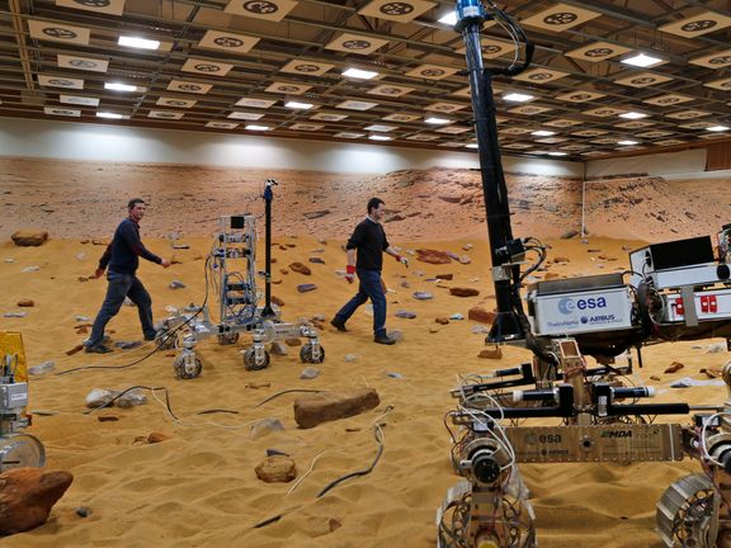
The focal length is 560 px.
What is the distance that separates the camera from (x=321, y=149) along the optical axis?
1480 centimetres

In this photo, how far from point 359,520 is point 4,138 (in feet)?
41.0

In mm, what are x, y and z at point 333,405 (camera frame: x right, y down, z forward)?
(-245, 983, 4185)

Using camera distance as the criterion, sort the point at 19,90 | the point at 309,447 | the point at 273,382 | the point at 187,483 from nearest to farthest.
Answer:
the point at 187,483
the point at 309,447
the point at 273,382
the point at 19,90

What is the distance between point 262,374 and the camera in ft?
19.5

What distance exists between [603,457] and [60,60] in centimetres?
900

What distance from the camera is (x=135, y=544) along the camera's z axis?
2.36 meters

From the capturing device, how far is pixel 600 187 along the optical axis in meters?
19.1

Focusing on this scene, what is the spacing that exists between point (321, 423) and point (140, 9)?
20.1 feet

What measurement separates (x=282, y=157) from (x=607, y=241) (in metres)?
11.1

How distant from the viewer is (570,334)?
2.67 metres

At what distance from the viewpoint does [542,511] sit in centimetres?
260

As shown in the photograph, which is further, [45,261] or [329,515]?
[45,261]

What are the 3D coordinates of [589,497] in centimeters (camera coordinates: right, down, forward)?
(108, 108, 274)

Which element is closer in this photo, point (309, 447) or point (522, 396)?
point (522, 396)

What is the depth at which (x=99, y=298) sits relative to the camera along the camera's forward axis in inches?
386

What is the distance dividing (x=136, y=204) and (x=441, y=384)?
170 inches

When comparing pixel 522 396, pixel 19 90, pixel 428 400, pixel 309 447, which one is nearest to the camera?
pixel 522 396

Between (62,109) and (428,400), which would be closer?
(428,400)

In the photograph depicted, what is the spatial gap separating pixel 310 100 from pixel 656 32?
19.6ft

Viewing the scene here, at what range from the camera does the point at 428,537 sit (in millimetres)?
2400

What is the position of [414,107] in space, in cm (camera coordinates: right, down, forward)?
(101, -348, 1172)

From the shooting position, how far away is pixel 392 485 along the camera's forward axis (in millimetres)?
2958
